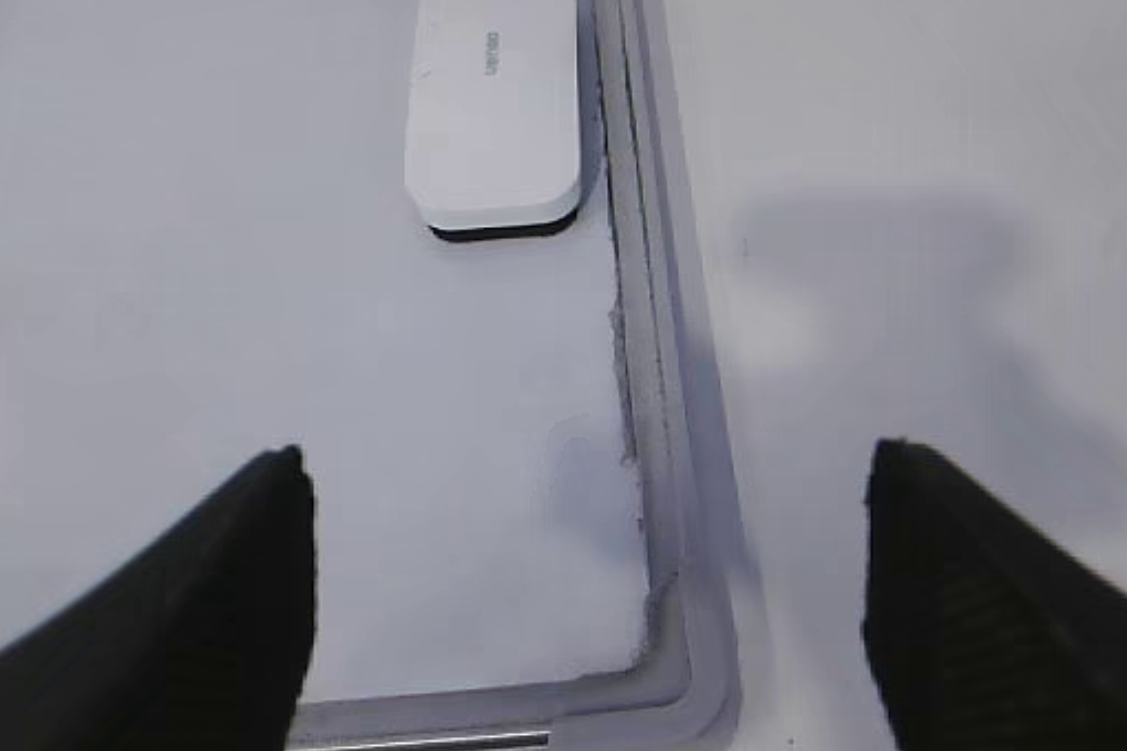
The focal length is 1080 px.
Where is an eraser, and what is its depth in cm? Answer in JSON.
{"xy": [496, 96], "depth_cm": 39.5}
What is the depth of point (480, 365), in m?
0.36
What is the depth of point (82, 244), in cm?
40.5
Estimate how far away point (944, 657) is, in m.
0.10
